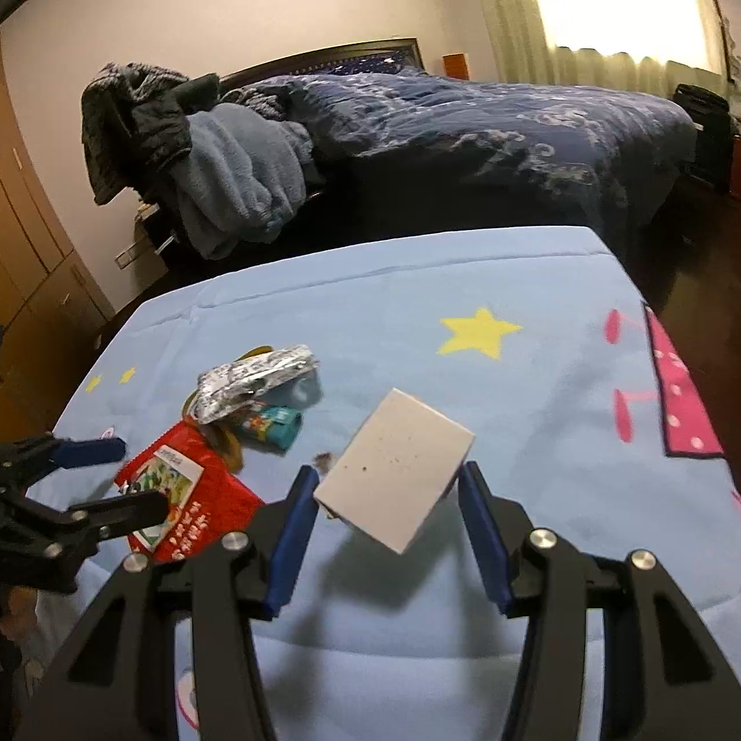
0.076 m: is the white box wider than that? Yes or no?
No
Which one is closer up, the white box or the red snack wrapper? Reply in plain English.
The white box is closer to the camera.
